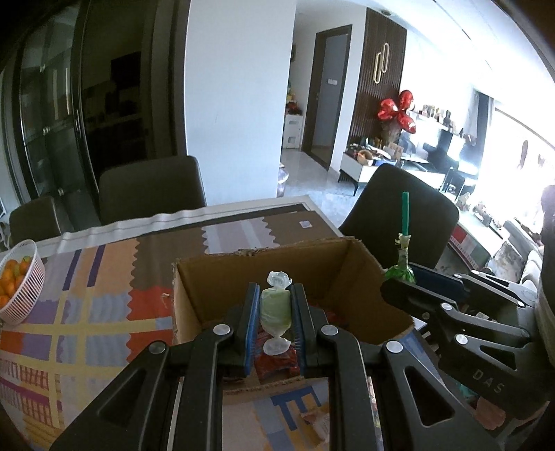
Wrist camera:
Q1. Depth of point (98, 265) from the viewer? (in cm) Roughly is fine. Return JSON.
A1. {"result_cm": 37}

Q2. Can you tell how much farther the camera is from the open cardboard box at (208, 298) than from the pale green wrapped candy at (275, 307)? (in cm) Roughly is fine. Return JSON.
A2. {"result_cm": 15}

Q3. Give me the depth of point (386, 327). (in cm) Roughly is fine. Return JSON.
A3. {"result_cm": 22}

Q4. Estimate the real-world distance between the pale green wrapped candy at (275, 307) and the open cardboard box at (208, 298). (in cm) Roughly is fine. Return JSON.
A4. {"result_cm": 18}

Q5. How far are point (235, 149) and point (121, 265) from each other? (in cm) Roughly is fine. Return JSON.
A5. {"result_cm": 103}

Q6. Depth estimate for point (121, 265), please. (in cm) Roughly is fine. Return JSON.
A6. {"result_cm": 38}

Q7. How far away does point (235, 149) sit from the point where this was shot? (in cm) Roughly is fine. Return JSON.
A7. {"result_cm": 122}

